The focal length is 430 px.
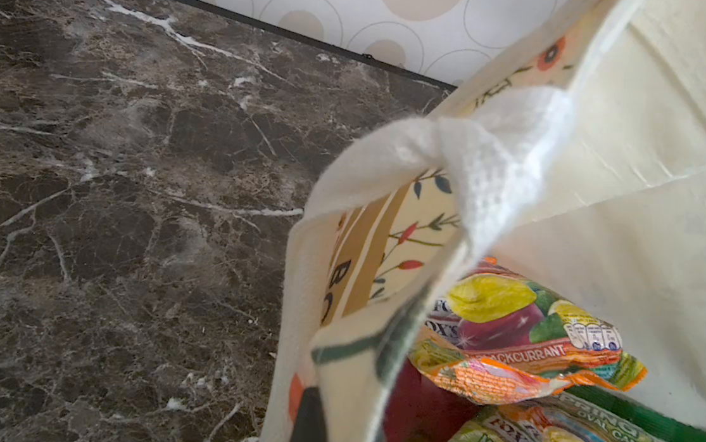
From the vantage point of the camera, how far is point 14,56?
0.331 m

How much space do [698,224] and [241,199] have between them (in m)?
0.297

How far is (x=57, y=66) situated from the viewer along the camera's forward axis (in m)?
0.342

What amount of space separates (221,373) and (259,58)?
0.290 metres

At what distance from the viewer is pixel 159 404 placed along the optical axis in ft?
0.904

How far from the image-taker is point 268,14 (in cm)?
48.0

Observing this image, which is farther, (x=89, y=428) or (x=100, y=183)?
(x=100, y=183)

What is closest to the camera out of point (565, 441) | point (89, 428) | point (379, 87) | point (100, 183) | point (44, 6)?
point (565, 441)

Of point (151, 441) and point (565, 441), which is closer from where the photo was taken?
point (565, 441)

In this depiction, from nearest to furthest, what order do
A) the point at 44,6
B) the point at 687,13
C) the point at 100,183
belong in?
the point at 687,13, the point at 100,183, the point at 44,6

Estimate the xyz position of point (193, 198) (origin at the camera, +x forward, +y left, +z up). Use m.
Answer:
(0.340, 0.130, 0.018)

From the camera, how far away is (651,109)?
5.47 inches

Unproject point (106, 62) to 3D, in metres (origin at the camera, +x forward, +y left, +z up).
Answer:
(0.362, 0.224, 0.134)

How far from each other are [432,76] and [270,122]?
26.2 cm

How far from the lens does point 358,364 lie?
0.250ft

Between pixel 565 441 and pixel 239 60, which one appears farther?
pixel 239 60

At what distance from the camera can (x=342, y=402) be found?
0.075 m

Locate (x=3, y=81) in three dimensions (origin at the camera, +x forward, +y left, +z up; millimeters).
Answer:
(320, 282, 105)

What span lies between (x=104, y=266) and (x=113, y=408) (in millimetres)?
87

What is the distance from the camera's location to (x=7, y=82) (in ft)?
1.053

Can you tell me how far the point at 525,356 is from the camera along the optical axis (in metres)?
0.221

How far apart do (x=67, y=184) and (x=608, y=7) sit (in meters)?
0.345
